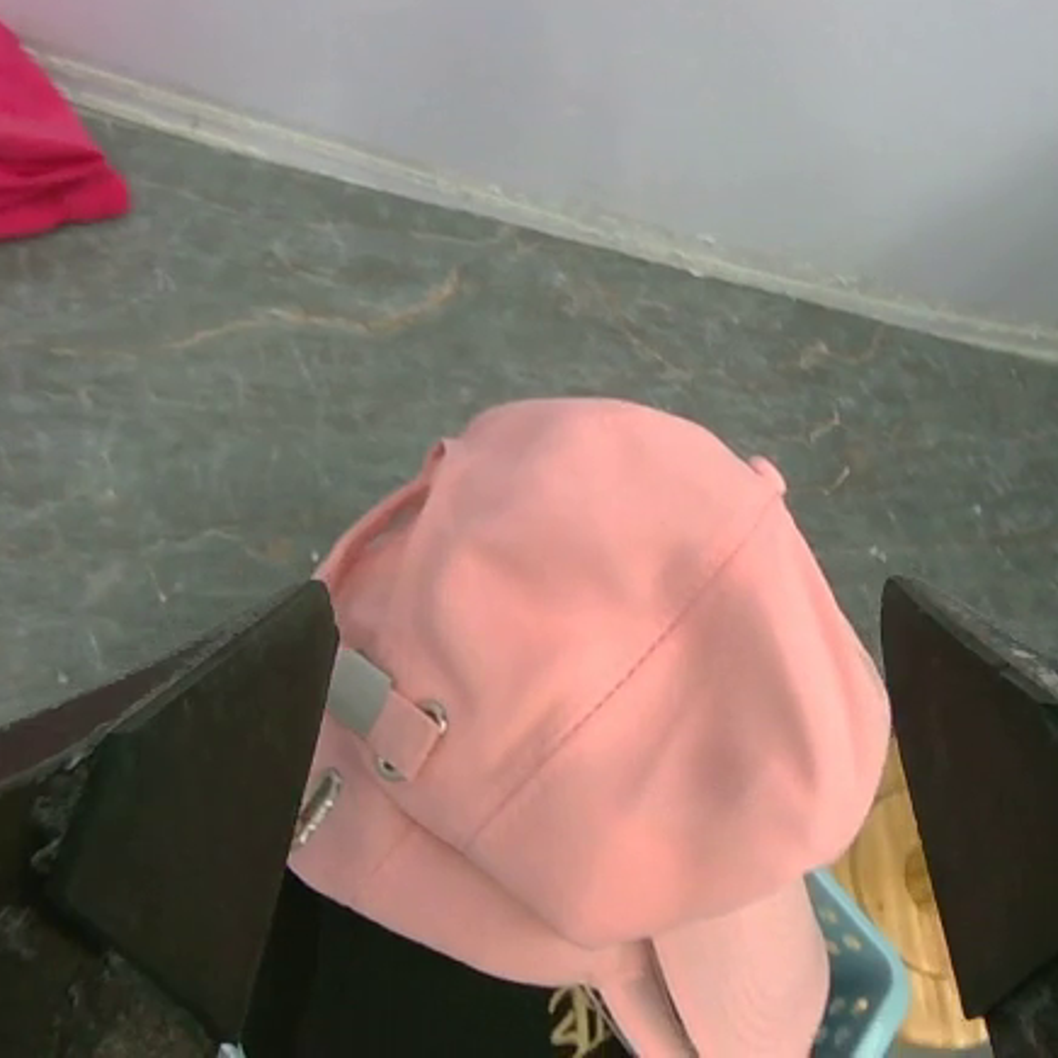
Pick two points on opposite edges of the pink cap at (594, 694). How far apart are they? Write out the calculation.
Physical size ≈ 15.9 cm
Opposite edges: (525, 982), (662, 413)
Size in pixels = √((662 − 525)² + (982 − 413)²) = 585 px
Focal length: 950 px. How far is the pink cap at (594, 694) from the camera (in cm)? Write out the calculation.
Distance = focal length × physical size ÷ size in pixels = 950 × 15.9 ÷ 585 = 25.8 cm
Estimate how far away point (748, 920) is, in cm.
31.6
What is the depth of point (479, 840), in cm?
24.4
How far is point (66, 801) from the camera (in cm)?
7.5
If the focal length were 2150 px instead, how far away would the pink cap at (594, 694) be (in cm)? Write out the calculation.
Distance = focal length × physical size ÷ size in pixels = 2150 × 15.9 ÷ 585 = 58.4 cm
